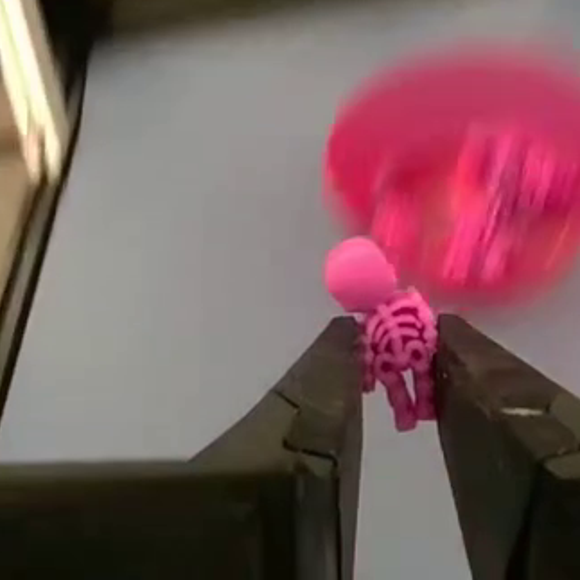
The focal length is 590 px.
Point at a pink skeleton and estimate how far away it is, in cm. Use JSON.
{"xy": [392, 311], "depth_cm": 10.1}
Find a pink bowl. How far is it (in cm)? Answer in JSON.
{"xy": [460, 88], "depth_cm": 27.8}
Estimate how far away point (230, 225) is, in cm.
29.6
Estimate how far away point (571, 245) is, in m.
0.210
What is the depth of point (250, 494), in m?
0.035
